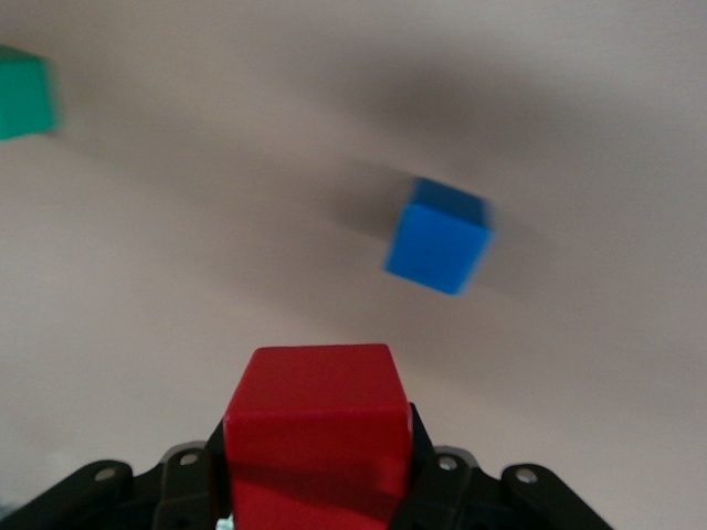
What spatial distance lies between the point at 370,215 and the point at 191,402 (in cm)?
30.1

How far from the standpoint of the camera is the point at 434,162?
27.4 centimetres

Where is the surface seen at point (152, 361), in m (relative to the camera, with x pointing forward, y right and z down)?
(0.435, -0.208, 0.097)

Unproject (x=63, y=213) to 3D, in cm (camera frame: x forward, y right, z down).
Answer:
(36.4, -25.2, -4.6)

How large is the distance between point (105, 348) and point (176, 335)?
0.320 ft

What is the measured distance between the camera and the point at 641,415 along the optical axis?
1.102 ft

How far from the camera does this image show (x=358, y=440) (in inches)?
4.73

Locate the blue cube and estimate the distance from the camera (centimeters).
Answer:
(439,237), 24.7 centimeters

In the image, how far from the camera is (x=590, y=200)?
264mm

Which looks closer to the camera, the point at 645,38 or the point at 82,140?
the point at 645,38

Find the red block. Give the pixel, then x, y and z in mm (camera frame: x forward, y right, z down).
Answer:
(315, 436), at (119, -11, 48)

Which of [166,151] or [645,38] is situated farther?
[166,151]

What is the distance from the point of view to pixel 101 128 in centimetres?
31.5

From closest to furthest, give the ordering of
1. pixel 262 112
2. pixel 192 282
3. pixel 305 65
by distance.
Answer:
pixel 305 65, pixel 262 112, pixel 192 282

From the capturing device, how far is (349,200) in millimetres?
300

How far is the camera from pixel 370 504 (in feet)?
0.411

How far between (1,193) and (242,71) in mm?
262

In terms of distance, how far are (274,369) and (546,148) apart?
209 millimetres

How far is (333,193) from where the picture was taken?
30.1cm
